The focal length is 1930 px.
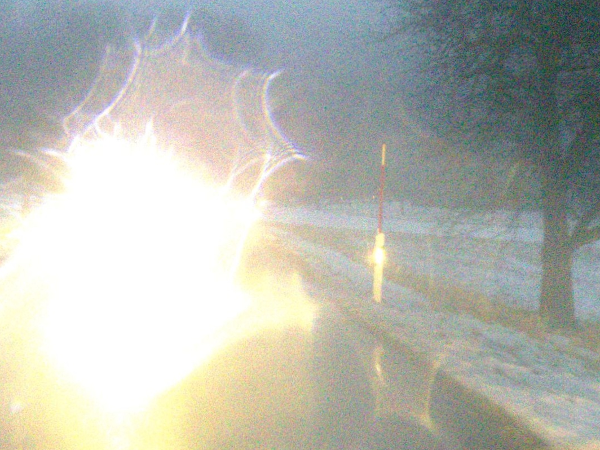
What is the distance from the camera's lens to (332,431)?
12.5m

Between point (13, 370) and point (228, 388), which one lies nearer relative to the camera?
point (228, 388)

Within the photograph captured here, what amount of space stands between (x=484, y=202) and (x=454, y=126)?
4866 mm

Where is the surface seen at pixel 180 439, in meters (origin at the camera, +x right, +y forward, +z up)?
(-0.76, 12.27, -1.35)

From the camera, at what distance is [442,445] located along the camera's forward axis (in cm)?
1224

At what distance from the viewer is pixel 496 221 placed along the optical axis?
29.0m

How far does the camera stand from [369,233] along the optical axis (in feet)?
89.9

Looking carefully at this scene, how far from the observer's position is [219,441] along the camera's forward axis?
11969 millimetres

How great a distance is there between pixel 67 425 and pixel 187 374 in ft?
11.2

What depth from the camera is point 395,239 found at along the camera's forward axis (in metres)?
27.5

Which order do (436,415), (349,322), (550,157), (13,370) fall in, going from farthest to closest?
(550,157), (349,322), (13,370), (436,415)

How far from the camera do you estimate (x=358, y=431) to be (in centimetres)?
1280

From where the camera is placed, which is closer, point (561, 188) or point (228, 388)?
point (228, 388)

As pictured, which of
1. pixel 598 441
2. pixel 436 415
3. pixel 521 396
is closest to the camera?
pixel 598 441

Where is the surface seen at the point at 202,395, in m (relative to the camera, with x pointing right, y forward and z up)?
(-0.76, 14.93, -1.31)

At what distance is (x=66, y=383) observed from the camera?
15.7m

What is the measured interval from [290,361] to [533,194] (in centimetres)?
1179

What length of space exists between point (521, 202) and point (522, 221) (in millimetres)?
357

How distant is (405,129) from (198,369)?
1066 cm

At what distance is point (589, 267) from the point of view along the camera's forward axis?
106 feet

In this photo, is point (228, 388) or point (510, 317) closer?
point (228, 388)

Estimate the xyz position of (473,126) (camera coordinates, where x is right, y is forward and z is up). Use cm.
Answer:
(309, 3462, 174)

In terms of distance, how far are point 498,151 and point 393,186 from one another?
19.6 feet
